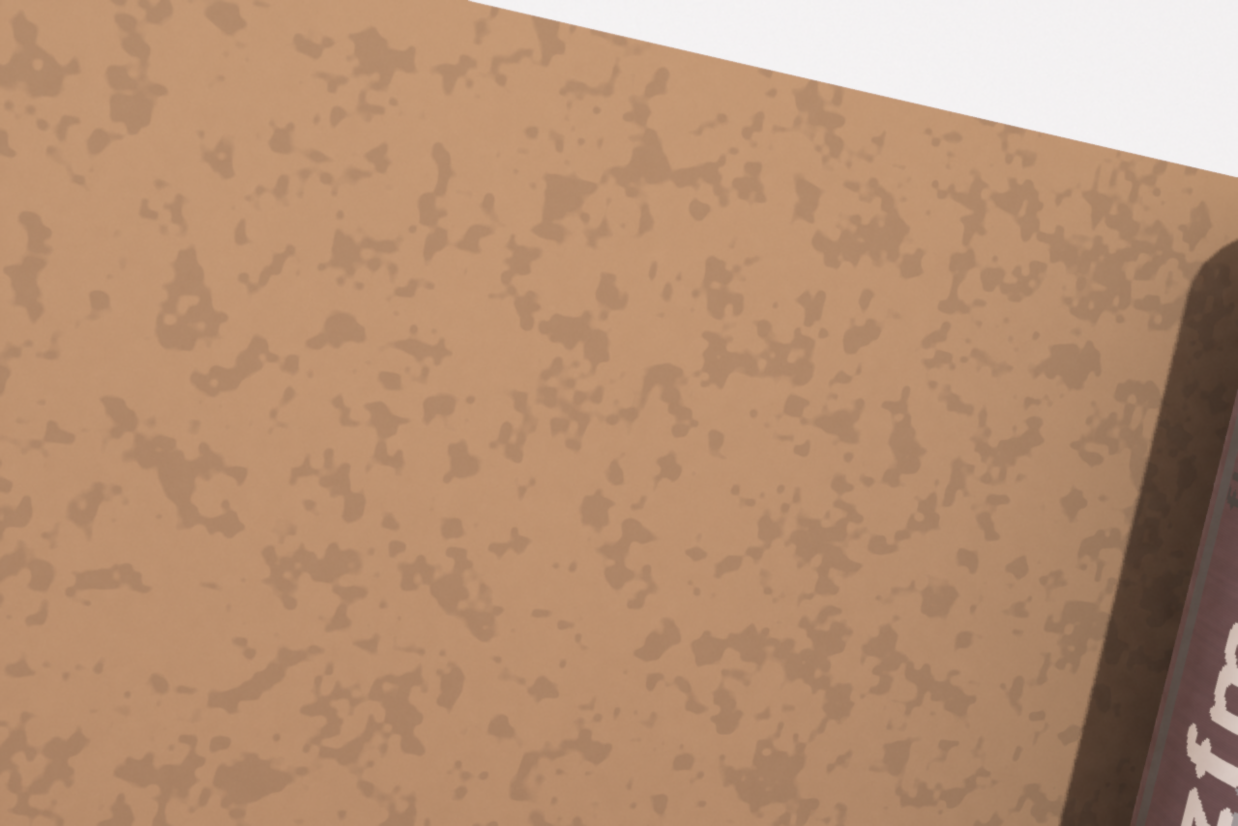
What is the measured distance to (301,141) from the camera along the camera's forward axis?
185 millimetres

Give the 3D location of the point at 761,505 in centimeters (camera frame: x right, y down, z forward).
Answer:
(1.6, 1.1, 20.9)

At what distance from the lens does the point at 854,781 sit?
219 millimetres

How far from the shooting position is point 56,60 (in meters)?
0.18

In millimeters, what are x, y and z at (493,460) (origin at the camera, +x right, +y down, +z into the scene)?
(-14, 5, 198)

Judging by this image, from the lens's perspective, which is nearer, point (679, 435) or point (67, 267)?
point (67, 267)

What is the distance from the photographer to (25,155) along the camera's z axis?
178mm

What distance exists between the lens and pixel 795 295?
0.20 meters

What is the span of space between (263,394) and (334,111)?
0.098 feet

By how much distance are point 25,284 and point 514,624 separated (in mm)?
63

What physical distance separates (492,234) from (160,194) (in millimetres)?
34

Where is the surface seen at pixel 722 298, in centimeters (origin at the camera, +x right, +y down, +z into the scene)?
(1.1, -1.3, 20.2)

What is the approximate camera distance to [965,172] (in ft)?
0.69

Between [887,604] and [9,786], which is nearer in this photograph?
[9,786]

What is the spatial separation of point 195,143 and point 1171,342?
11.7 centimetres

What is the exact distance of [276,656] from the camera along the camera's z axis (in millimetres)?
194

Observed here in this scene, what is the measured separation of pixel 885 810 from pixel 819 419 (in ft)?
0.16

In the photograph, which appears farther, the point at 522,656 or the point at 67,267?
the point at 522,656

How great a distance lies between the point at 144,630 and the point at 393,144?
56 mm

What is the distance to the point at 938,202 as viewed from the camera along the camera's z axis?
0.684 feet

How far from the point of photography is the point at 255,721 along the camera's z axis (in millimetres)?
195
